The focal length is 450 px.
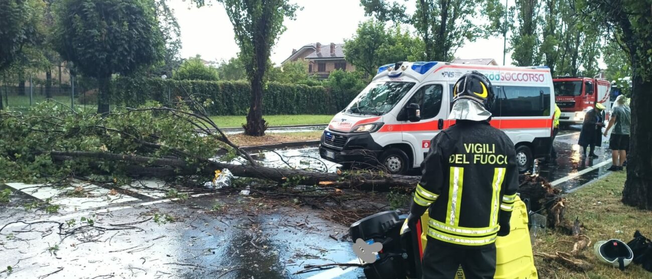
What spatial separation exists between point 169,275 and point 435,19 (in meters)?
14.2

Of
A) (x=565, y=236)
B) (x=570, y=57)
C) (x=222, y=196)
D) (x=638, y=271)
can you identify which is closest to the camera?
(x=638, y=271)

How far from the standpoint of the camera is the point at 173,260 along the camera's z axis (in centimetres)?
441

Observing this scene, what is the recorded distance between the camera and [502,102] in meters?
9.64

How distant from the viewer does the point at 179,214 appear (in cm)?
599

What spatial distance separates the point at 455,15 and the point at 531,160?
24.1ft

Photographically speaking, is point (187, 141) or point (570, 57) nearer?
point (187, 141)

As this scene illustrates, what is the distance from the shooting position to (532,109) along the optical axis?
1009 centimetres

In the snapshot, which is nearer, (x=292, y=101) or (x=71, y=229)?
(x=71, y=229)

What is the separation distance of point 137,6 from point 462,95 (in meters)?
20.9

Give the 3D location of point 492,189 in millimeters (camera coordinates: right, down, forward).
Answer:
(978, 296, 2629)

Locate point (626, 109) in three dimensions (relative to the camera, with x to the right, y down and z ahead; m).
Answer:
(6.75, -0.67, 10.06)

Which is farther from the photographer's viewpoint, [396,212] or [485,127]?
[396,212]

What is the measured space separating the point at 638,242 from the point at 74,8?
2149cm

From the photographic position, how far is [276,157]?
37.6 feet

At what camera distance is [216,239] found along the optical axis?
199 inches

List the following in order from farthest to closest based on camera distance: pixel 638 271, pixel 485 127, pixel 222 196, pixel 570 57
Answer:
1. pixel 570 57
2. pixel 222 196
3. pixel 638 271
4. pixel 485 127

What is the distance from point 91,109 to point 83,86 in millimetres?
11535

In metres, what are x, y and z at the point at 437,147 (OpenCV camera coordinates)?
(0.65, 0.05, 2.64)

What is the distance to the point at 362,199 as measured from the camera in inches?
262

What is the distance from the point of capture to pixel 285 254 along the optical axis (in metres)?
4.66

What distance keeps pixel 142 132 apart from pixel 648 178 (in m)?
8.16

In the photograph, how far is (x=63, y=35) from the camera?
1966 cm
